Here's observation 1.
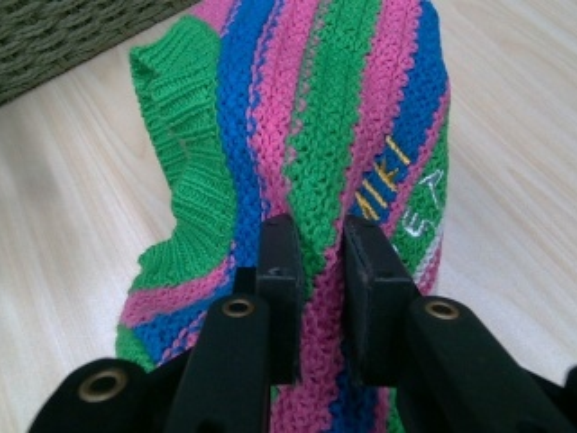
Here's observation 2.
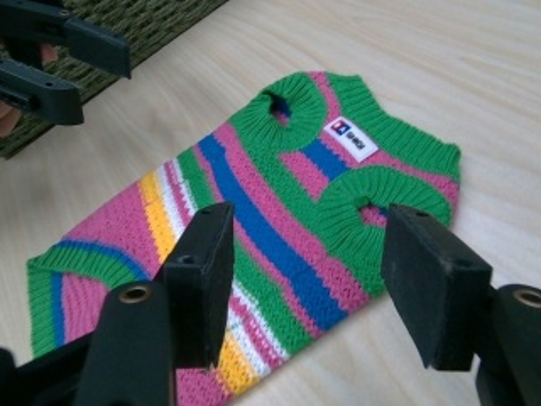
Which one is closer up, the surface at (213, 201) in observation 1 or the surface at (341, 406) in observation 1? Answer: That would be the surface at (341, 406) in observation 1.
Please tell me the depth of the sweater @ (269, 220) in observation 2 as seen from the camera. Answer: The depth is 20.9 cm.
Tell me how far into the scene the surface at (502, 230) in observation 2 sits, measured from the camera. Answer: Close to 17.3 cm.
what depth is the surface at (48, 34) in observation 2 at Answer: Maybe 22.4 cm.
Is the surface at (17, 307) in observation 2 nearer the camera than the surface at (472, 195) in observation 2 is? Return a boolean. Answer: false
